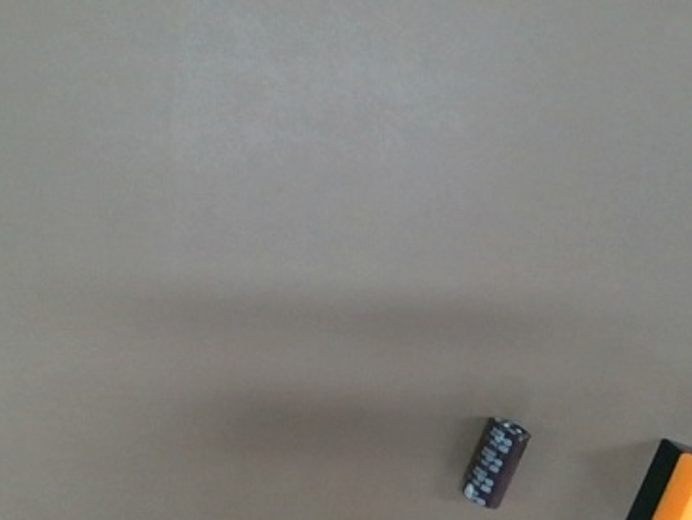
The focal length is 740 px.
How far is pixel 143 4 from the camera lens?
51.6 cm

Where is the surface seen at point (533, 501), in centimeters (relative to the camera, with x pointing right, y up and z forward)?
(14.4, -18.7, 56.4)

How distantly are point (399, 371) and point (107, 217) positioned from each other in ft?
0.799

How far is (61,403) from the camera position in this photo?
21.46 inches

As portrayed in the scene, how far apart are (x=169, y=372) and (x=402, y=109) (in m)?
0.259

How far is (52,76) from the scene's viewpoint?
0.520m

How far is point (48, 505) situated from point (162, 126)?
30.4cm

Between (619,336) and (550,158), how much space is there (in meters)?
0.143

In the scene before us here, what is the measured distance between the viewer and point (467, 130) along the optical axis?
20.97 inches

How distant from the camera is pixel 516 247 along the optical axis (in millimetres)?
543

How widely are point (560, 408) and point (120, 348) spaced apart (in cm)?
33.4

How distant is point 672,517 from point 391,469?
0.200m

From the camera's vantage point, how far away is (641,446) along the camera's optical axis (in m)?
0.562

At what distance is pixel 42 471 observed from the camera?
21.67 inches

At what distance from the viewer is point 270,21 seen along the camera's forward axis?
1.707 feet

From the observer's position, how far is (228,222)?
53.4 cm

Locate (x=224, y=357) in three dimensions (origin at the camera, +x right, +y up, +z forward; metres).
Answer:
(-0.091, -0.073, 0.545)

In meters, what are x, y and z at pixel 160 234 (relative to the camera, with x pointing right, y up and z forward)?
(-0.136, 0.019, 0.534)
